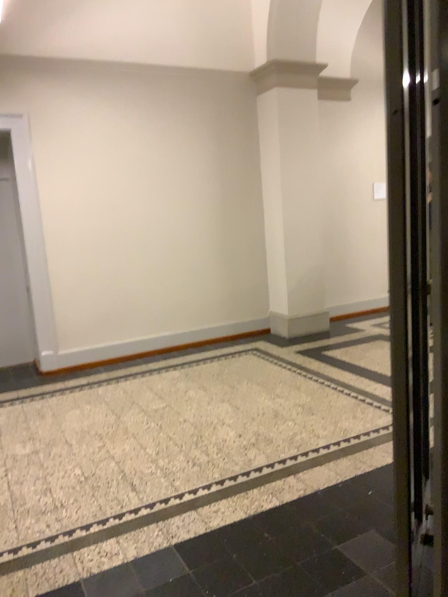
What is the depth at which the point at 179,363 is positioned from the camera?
4957 millimetres

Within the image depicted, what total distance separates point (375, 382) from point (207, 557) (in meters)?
2.43

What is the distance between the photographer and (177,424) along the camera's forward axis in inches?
137

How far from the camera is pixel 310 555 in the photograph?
2.06 meters

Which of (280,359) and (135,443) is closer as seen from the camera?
(135,443)

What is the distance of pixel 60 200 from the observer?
496 cm

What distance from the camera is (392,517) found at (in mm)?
2213

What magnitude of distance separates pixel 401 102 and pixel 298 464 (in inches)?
80.3

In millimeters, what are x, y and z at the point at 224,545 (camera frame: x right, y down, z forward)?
(4, 1099, 2152)

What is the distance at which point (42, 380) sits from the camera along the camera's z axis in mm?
4793

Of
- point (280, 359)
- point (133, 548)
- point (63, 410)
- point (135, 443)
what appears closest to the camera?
point (133, 548)

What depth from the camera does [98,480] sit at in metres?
2.80

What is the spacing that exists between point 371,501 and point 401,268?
140cm

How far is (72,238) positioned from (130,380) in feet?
5.13

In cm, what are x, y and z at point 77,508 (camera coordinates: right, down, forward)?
(-75, 111, 254)

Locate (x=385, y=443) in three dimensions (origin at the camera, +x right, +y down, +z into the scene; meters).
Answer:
(0.99, 0.92, 3.03)

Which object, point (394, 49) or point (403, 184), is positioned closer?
point (394, 49)

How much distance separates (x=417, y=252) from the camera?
6.08 ft

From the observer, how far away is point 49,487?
109 inches

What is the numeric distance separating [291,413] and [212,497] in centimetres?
117

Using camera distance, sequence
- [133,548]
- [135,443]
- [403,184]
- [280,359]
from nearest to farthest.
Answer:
[403,184]
[133,548]
[135,443]
[280,359]

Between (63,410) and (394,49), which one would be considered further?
(63,410)

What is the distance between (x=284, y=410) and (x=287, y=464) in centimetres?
79
